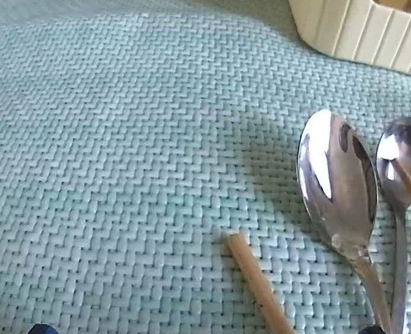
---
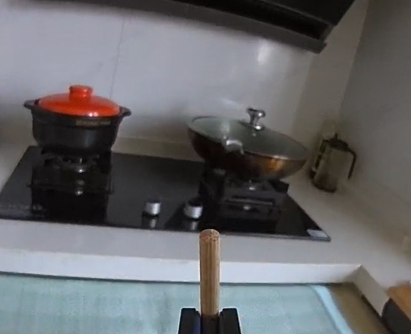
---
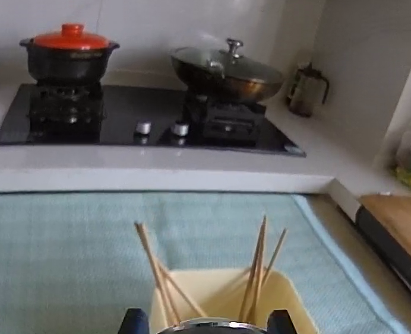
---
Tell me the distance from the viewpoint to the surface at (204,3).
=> About 1140mm.
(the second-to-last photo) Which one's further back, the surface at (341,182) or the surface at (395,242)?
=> The surface at (341,182), I'd say.
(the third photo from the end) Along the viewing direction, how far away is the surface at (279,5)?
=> I'd estimate 288mm.
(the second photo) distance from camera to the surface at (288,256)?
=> The camera is 720mm from the surface at (288,256).
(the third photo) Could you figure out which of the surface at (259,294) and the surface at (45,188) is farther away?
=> The more distant is the surface at (45,188).
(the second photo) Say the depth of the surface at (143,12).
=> It's 999mm away.
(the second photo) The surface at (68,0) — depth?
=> The depth is 867mm.
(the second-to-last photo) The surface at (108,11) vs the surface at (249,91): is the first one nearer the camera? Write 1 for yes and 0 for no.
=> 1
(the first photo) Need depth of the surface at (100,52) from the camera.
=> 231mm or so.
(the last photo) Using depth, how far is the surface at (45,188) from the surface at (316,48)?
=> Close to 1081mm.
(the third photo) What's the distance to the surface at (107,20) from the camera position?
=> The camera is 1071mm from the surface at (107,20).
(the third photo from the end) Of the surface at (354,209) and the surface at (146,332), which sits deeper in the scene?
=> The farther one is the surface at (354,209).
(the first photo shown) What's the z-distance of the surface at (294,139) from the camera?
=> 186mm.
